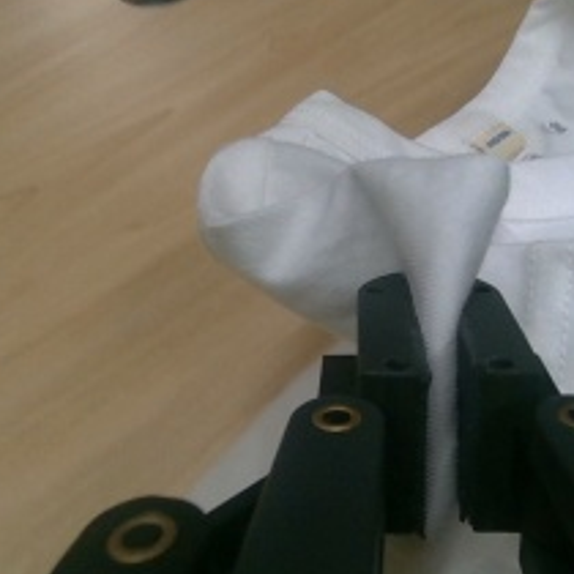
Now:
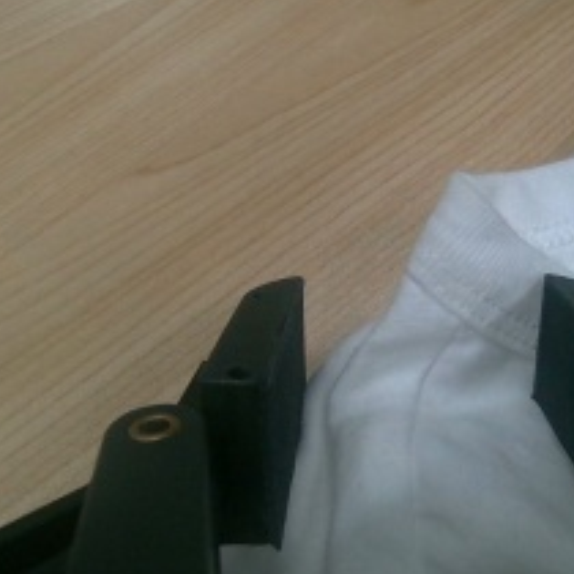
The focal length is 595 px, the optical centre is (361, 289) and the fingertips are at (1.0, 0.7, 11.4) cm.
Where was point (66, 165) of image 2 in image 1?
[87, 224]
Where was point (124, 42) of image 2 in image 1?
[124, 151]
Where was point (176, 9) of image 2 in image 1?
[156, 130]
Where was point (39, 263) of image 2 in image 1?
[70, 279]
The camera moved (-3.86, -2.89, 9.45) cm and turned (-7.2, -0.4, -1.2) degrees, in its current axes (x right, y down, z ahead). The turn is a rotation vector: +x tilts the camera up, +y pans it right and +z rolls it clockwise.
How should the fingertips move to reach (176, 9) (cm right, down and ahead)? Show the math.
Match in image 1: (156, 130)
Lens distortion: small
Corrected for the turn = (156, 130) rotated by (7.2, 0.4, 1.2) degrees = (156, 43)
Shift in y = 43 - 9 = 34 px
Pixels from centre = 43 - 289 = -246 px
Depth = (focal length * move down - pixels from centre * move ahead) / shift = (595 * (-2.89) - (-246) * 9.45) / 34 = (-1719.55 - (-2324.7)) / 34 = 605.15 / 34 = 17.8 cm
Right of the camera = (x - centre x) * depth / focal length = (176 - 361) * 17.8 / 595 = -5.5 cm
Down from the camera = (y - centre y) * depth / focal length = (9 - 289) * 17.8 / 595 = -8.4 cm
Offset = (right, down, depth) - fingertips = (-5.5, -8.4, 17.8) - (1.0, 0.7, 11.4) = (-6.5, -9.1, 6.4) cm
Is that point where the fingertips would close? no
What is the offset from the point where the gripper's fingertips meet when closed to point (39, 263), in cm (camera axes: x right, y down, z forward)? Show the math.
Match in image 1: (70, 279)
Lens distortion: small
Corrected for the turn = (70, 279) rotated by (7.2, 0.4, 1.2) degrees = (73, 198)
Shift in y = 198 - 263 = -65 px
Pixels from centre = 198 - 289 = -91 px
Depth = (focal length * move down - pixels from centre * move ahead) / shift = (595 * (-2.89) - (-91) * 9.45) / (-65) = (-1719.55 - (-859.95)) / (-65) = -859.6 / (-65) = 13.2 cm
Right of the camera = (x - centre x) * depth / focal length = (39 - 361) * 13.2 / 595 = -7.1 cm
Down from the camera = (y - centre y) * depth / focal length = (263 - 289) * 13.2 / 595 = -0.6 cm
Offset = (right, down, depth) - fingertips = (-7.1, -0.6, 13.2) - (1.0, 0.7, 11.4) = (-8.1, -1.3, 1.8) cm
Is that point where the fingertips would close? no
